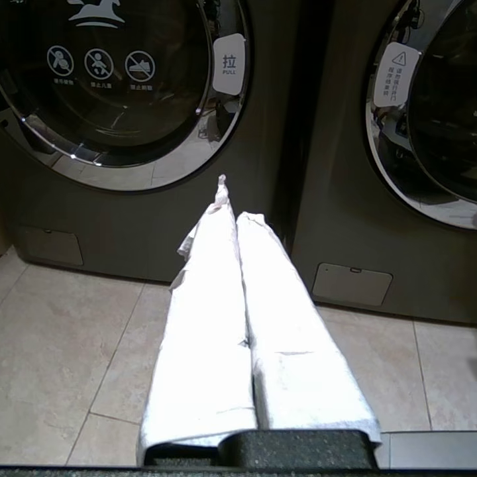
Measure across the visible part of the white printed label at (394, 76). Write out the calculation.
Actual span ≈ 5.5 cm
Endpoints: (377, 71), (410, 81)
Apparent span = √((410 − 377)² + (81 − 71)²) = 34 px
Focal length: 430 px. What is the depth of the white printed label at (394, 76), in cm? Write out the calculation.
Depth = focal length × actual span / apparent span = 430 × 5.5 / 34 = 69.6 cm
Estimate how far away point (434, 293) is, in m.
0.960
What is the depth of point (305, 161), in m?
0.851
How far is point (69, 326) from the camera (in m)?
1.043
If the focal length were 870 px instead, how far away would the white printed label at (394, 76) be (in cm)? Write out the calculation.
Depth = focal length × actual span / apparent span = 870 × 5.5 / 34 = 140.7 cm
